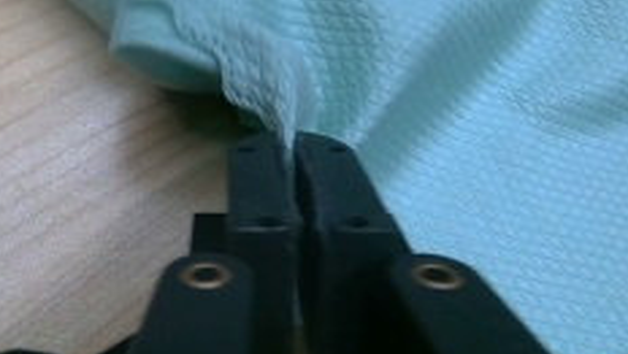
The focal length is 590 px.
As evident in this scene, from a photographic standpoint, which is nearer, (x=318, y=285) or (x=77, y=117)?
(x=318, y=285)

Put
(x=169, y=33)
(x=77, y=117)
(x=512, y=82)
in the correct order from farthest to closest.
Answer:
(x=512, y=82) > (x=77, y=117) > (x=169, y=33)

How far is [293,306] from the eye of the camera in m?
0.08

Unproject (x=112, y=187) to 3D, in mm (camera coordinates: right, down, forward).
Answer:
(-42, 2, 119)

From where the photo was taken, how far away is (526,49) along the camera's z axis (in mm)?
154

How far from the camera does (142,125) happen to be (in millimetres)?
127

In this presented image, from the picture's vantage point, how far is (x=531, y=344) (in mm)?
64

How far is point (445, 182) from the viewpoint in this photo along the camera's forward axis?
0.419 feet

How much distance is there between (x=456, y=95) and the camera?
0.14 meters

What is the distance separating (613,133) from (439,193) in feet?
0.18

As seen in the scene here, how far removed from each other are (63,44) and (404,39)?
0.253 ft

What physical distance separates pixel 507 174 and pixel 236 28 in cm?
6.8

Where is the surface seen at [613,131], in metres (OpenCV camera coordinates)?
(0.071, -0.011, 0.152)

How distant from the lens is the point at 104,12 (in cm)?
12.1

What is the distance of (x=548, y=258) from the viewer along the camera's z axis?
12.5cm

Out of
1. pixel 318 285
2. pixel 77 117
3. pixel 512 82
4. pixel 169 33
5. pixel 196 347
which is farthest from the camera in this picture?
pixel 512 82

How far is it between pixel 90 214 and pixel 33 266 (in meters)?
0.01

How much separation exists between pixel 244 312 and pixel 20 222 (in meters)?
0.07

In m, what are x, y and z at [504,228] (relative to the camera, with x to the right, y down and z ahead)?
(0.038, 0.010, 0.126)

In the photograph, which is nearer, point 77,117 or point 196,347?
point 196,347

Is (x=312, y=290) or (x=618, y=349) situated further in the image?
(x=618, y=349)

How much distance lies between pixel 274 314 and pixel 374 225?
0.02m

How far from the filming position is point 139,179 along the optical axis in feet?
0.40
